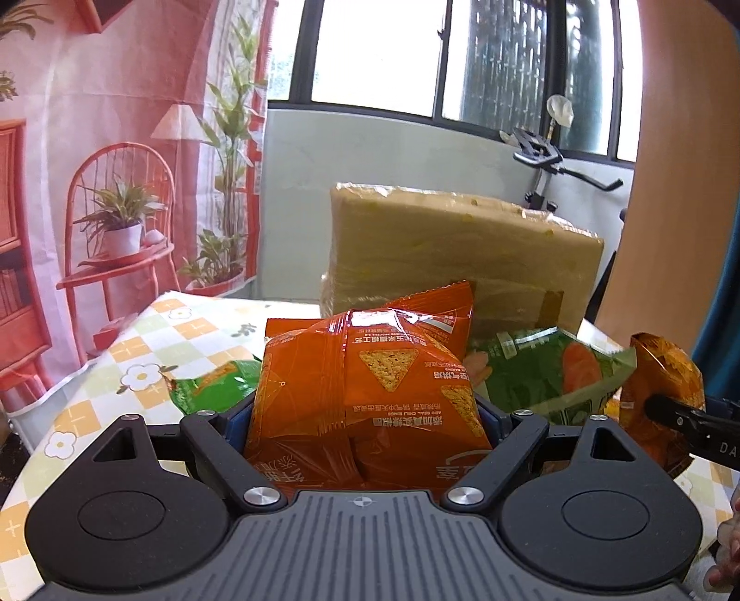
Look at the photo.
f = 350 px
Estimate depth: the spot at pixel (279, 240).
65.3 inches
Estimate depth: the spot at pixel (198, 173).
39.9 inches
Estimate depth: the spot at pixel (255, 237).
56.0 inches
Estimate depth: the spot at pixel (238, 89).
40.9 inches
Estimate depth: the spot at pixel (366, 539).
1.9 inches
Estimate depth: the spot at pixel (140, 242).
33.8 inches
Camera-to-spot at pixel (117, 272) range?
31.6 inches
